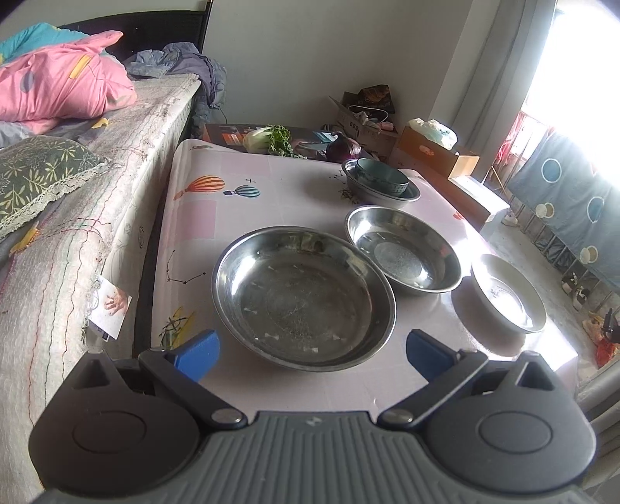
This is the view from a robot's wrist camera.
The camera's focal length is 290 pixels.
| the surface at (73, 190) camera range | 29.5 cm |
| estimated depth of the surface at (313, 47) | 152.1 cm |
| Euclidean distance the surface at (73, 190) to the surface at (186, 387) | 40.4 cm |
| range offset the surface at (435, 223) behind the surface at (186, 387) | 50.0 cm |
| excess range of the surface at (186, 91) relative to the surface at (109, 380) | 84.4 cm |
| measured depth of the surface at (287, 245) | 35.6 cm |
